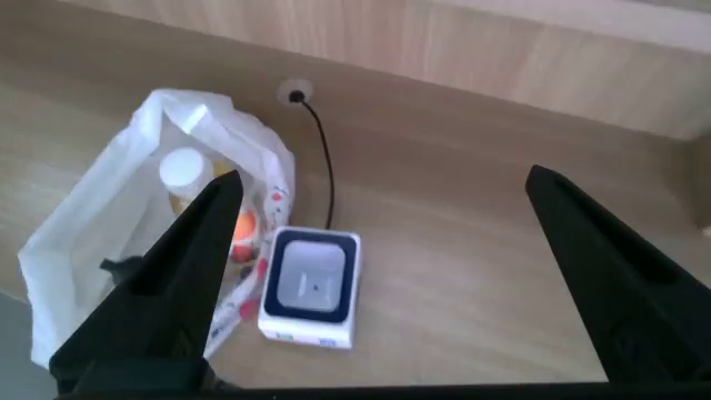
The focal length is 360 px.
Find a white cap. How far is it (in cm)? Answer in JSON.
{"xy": [186, 166], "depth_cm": 33.8}
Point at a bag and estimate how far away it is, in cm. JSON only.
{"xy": [114, 216], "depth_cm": 43.8}
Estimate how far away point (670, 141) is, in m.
0.542
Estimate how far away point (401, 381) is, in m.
0.381
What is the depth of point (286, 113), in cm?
56.4
